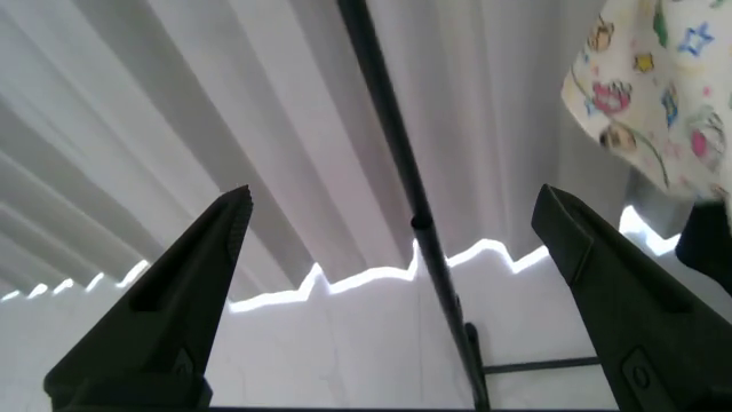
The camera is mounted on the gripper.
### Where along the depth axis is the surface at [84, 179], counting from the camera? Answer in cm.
Depth: 117.2 cm.

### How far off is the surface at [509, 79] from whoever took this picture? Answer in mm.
Around 747 mm.

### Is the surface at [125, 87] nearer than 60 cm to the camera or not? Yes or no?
no

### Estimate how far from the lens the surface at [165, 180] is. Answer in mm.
Looks like 1093 mm.

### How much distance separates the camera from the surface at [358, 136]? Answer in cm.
Looks like 89.5 cm.

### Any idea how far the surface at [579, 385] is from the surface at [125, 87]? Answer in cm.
It comes to 130.5 cm.

